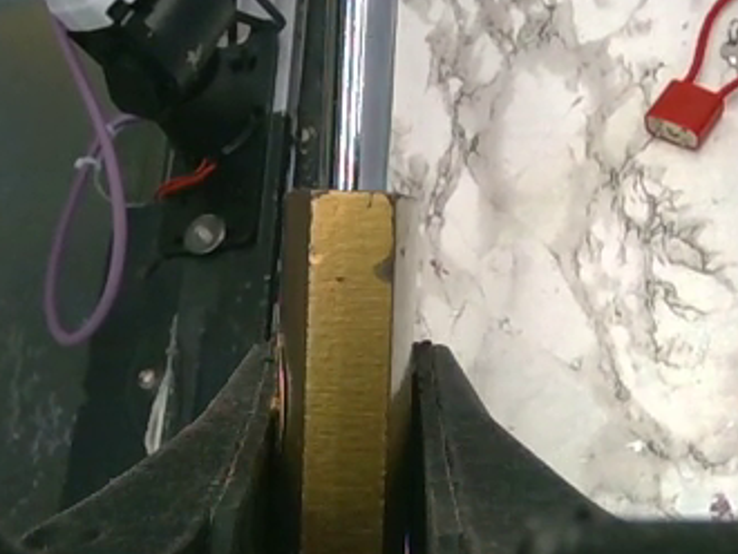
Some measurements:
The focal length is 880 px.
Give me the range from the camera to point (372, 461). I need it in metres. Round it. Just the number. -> 0.09
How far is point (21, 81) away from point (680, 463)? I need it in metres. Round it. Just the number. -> 0.60
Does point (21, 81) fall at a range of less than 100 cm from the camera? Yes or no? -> Yes
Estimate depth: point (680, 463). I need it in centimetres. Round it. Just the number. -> 41
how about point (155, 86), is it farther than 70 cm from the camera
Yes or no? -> No
